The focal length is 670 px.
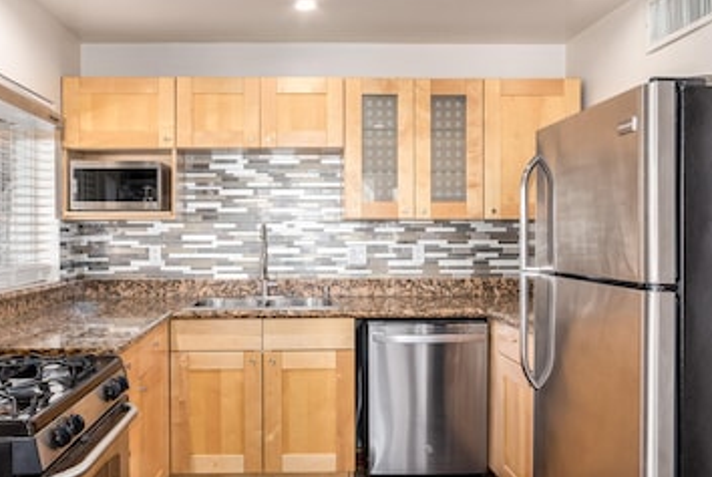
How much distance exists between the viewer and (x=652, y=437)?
1681 mm

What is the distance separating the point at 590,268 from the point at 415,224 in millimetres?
2060

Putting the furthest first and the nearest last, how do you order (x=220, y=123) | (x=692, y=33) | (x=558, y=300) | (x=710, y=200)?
(x=220, y=123)
(x=692, y=33)
(x=558, y=300)
(x=710, y=200)

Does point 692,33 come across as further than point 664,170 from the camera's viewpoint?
Yes

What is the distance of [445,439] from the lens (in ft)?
11.0

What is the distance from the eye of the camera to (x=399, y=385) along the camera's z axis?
3320 millimetres

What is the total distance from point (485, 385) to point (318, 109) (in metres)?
1.69

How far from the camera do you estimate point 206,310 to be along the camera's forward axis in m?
3.22

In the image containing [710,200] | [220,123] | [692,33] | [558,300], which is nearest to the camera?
[710,200]

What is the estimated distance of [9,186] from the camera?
2952mm

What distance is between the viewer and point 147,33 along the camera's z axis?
3599mm

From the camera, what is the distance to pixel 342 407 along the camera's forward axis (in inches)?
130

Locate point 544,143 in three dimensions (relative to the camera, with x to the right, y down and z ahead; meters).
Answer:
(0.62, -0.32, 2.26)

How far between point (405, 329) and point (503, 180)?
3.43 ft

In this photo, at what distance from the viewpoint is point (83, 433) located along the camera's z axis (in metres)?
1.63

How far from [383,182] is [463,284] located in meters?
0.78

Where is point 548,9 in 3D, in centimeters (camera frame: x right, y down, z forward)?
(95, -114, 339)

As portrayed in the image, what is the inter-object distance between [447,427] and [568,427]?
1.34m

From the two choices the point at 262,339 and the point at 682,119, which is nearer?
the point at 682,119

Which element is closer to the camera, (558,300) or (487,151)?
(558,300)

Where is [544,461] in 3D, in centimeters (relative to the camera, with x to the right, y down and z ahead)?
(61, 73, 225)

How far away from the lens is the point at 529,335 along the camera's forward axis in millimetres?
2664

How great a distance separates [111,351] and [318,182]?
1916 millimetres
